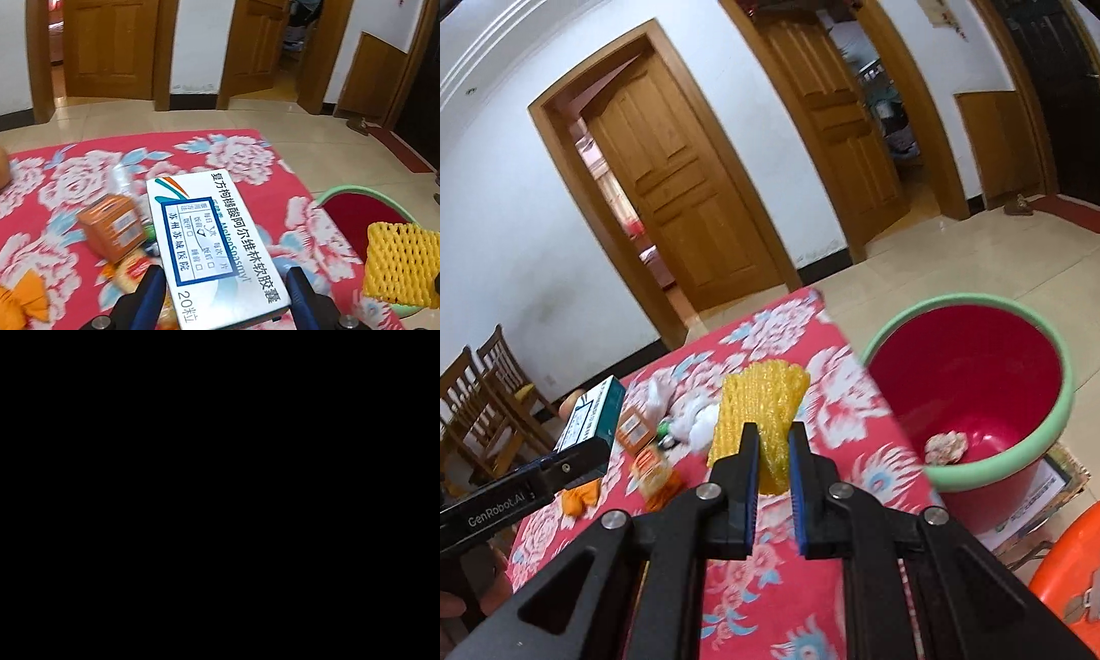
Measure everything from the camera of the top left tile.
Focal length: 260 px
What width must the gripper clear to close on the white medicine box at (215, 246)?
Looks like 4.9 centimetres.
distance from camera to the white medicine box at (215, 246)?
The camera is 12.1 centimetres from the white medicine box at (215, 246).
